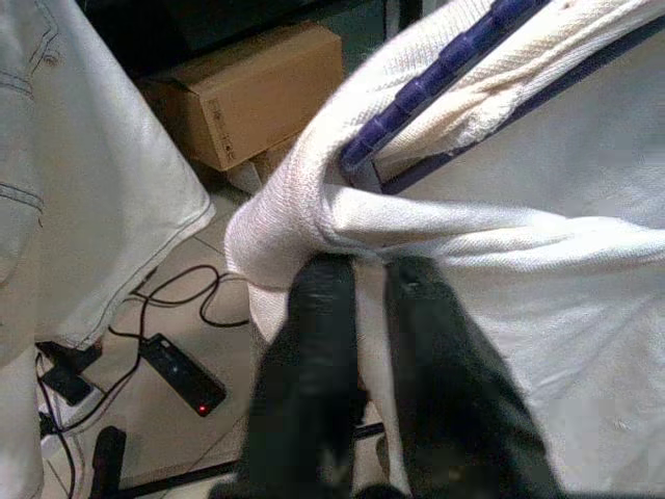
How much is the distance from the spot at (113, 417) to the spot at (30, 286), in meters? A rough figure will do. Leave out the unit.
0.60
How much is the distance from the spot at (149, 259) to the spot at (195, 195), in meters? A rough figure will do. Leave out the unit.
0.09
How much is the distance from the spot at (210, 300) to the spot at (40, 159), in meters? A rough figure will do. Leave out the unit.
0.72
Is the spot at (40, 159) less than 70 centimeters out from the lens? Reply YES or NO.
YES
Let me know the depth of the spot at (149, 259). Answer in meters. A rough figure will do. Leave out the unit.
0.49
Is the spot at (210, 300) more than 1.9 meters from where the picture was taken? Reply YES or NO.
NO
